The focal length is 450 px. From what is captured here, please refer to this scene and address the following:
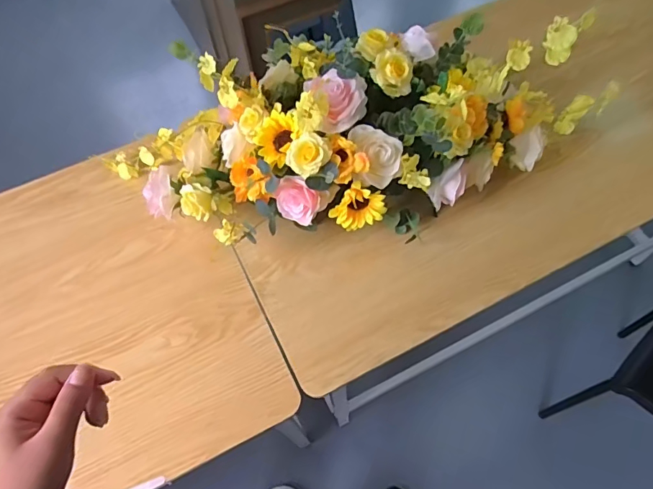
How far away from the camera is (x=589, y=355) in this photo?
135.0 cm

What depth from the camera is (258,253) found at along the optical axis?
0.736 m

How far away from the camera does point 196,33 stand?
87.80 inches

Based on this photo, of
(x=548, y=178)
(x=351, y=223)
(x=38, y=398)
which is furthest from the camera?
(x=548, y=178)

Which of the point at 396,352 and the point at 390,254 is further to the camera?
the point at 390,254

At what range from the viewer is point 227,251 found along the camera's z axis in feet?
2.397

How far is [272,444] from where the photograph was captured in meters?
1.227

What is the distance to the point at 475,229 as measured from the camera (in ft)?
2.445

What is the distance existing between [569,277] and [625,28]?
60.1cm

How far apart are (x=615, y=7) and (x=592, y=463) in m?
1.146

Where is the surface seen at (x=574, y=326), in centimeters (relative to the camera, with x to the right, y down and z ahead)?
(72.3, 24.1, 131.5)

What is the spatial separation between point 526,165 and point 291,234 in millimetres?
396

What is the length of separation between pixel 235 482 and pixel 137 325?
709mm

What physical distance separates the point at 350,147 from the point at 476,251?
27.8cm

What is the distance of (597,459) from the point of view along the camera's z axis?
47.87 inches

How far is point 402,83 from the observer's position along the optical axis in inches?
25.11

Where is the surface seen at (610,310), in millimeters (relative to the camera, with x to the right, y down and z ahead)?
(845, 196, 1338)

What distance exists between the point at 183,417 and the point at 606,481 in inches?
46.37

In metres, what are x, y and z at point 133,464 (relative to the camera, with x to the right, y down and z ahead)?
(-0.254, 0.290, 0.596)

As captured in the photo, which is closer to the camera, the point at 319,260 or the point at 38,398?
the point at 38,398

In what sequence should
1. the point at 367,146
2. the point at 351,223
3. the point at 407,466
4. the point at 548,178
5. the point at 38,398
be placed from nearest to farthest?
the point at 38,398
the point at 367,146
the point at 351,223
the point at 548,178
the point at 407,466

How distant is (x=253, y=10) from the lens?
3.947 feet

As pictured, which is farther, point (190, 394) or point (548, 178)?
point (548, 178)
